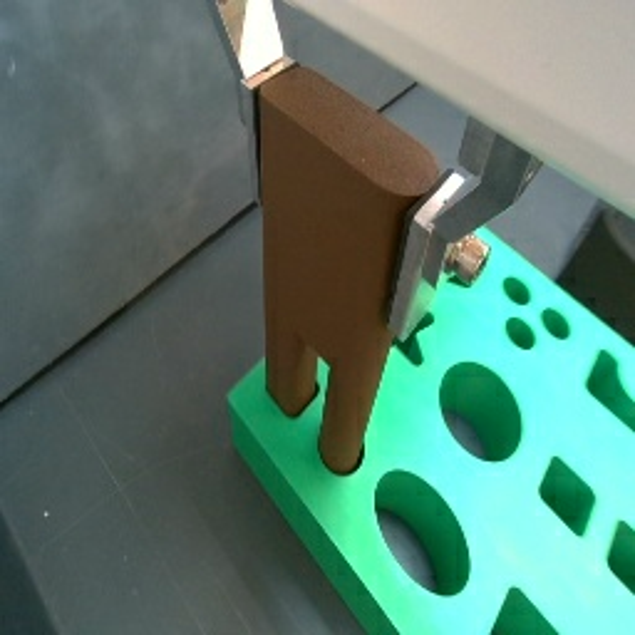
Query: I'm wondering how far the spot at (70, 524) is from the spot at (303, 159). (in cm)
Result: Looks like 23.2 cm.
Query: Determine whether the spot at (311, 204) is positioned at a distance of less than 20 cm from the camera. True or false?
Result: true
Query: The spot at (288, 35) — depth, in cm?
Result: I'd say 39.4 cm.
